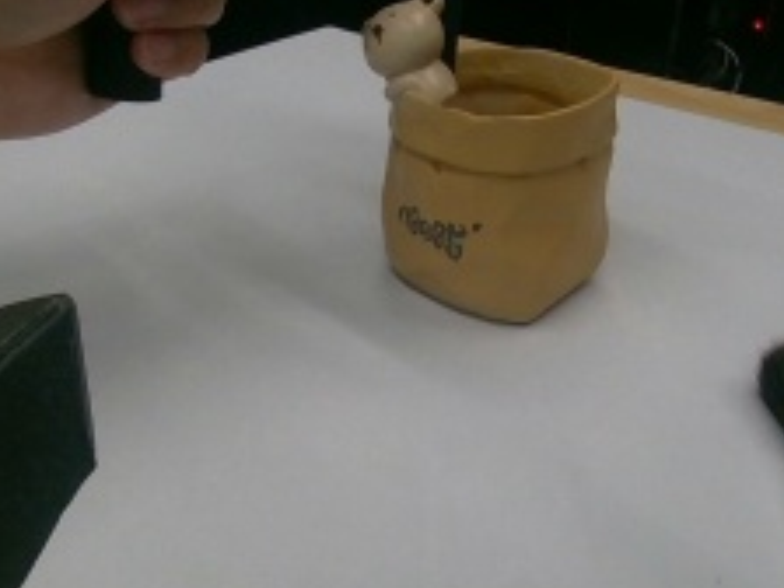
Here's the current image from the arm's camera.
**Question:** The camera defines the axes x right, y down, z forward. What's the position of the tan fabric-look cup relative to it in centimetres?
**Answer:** (3.1, -4.6, 23.4)

